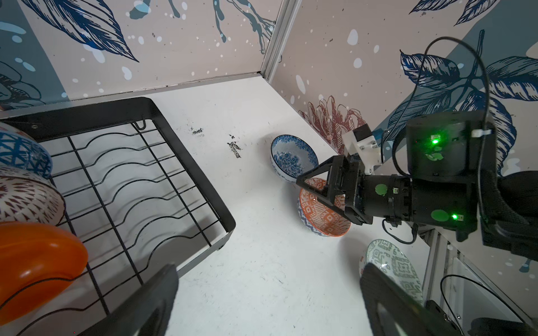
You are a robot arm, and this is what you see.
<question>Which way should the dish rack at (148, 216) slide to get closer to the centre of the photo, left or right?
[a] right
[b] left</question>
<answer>[a]</answer>
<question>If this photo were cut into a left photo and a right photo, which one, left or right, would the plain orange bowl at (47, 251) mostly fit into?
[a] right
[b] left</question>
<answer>[b]</answer>
